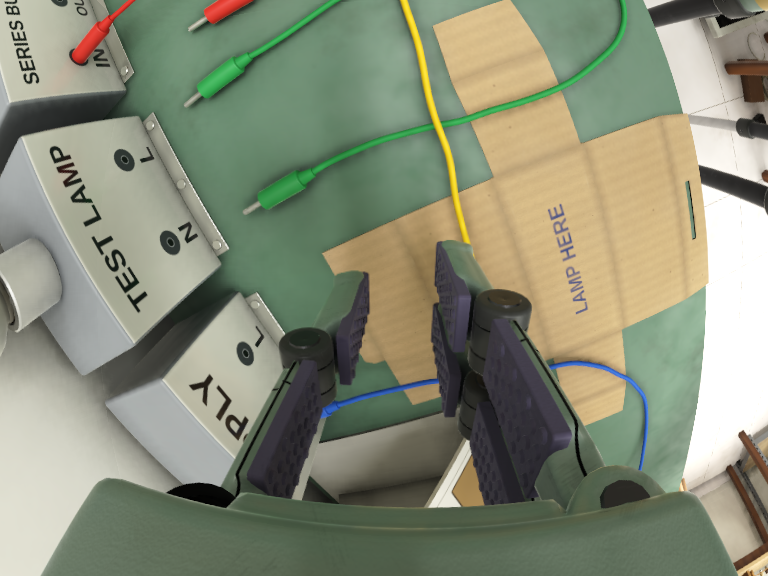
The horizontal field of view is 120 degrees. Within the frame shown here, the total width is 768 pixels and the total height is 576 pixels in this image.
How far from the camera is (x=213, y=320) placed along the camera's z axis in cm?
20.7

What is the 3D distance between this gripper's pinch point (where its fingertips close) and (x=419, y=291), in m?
0.099

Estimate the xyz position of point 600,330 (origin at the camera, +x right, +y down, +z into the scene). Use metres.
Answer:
(0.153, 0.030, 0.227)

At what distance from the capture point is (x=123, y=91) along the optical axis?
17.8cm

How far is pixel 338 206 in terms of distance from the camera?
210mm

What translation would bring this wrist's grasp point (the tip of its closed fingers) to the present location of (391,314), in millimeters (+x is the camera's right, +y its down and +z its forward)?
(-1, 8, 107)

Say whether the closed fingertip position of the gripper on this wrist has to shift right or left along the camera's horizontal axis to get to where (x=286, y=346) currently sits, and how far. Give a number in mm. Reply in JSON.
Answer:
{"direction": "left", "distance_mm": 32}

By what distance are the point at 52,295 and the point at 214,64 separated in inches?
6.24

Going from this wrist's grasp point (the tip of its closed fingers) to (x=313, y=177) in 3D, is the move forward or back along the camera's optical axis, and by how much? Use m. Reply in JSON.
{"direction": "forward", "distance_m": 0.066}

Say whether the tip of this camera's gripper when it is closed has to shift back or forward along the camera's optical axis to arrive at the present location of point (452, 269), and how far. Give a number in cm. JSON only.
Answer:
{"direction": "back", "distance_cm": 2.0}

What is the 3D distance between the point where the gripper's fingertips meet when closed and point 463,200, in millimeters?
99

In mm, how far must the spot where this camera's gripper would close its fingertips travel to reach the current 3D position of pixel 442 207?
95

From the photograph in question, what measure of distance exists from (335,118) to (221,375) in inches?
6.31

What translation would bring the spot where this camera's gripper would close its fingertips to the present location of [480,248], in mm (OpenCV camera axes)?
(51, -33, 81)

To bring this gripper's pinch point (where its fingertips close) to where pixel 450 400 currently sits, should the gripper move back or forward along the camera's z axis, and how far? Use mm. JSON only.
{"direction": "back", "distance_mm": 22}

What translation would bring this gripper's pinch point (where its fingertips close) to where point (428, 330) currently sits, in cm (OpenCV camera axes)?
(2.3, 1.9, 11.0)

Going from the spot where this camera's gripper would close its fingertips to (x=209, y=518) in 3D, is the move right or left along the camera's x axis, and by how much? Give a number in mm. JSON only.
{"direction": "left", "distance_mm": 26}

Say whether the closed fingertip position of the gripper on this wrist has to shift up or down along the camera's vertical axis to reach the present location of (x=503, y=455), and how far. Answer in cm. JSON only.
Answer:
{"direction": "down", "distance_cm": 2.9}

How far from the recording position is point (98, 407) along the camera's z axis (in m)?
0.181

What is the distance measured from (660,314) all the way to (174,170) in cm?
35.7
